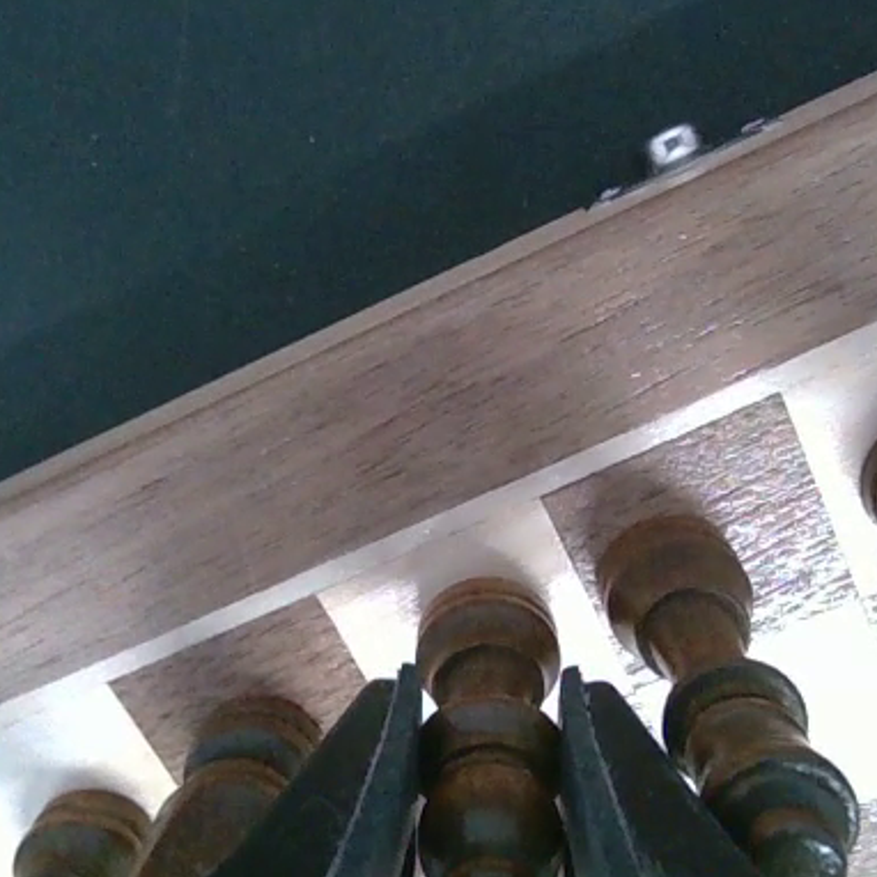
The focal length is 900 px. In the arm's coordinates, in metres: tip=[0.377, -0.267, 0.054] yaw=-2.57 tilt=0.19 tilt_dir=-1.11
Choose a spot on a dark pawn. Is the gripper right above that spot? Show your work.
Dark pawn: at (671, 579)
Where the gripper would land: (494, 724)
Gap right in the image ~ 0.019 m
Gap up in the image ~ 0.014 m
Image right, in the arm's axes = (cos(yaw), sin(yaw)) = (cos(-2.57), sin(-2.57)) = (-0.841, -0.541)
Image up, in the arm's axes = (-sin(yaw), cos(yaw)) = (0.541, -0.841)
Move = gap right * image right + gap up * image up = 0.019 * (-0.841, -0.541) + 0.014 * (0.541, -0.841) = (-0.008, -0.022) m
Goal = tip + move = (0.377, -0.267) + (-0.008, -0.022) = (0.369, -0.289) m
Distance to move = sqrt((-0.008)**2 + (-0.022)**2) = 0.023 m
Lined up (within 0.02 m)? 0.023 >= 0.02, so no
